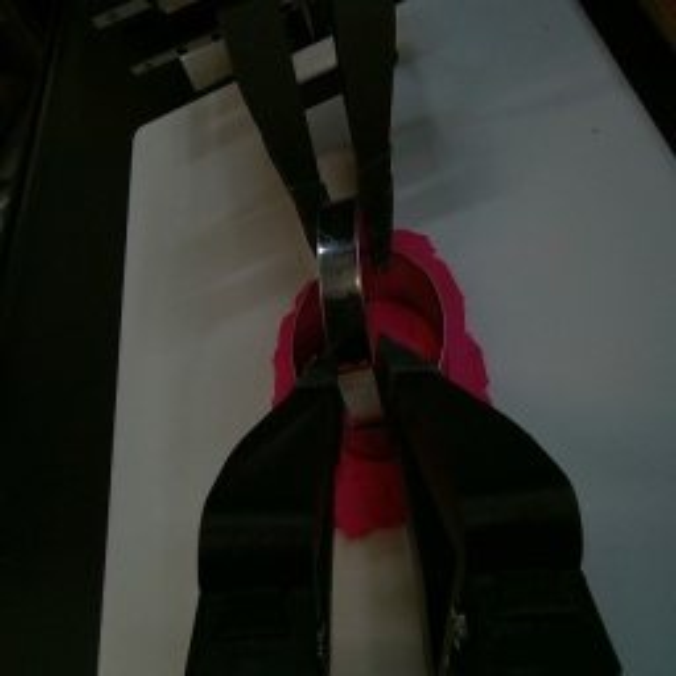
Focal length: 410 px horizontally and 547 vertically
the depth at the spot at 270,423, in cm?
Answer:
10
How much larger is the depth of the spot at 540,175 than that of the spot at 547,592, in cm?
Answer:
14
How far is it from the spot at 669,328 over to the spot at 291,521, in cm?
Answer:
18
How far is the spot at 291,632 located from the spot at 481,584, in cm?
Answer:
3
Give me the depth of the spot at 481,584. Use cm.
Answer:
7
Does the spot at 291,521 appear closer to the camera than the spot at 669,328 in this picture?
Answer:
Yes
